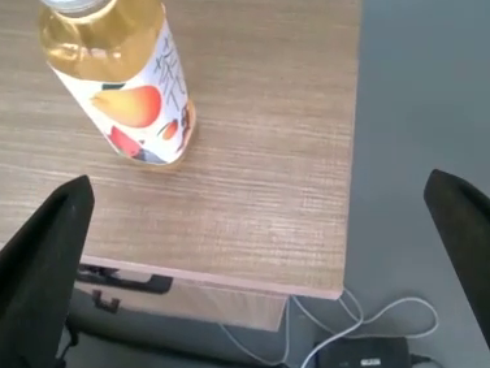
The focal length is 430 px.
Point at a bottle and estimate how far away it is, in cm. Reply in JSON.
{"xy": [108, 43], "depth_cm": 19.7}
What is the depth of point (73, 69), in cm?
20.9
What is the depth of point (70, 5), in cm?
18.0
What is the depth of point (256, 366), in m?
0.98
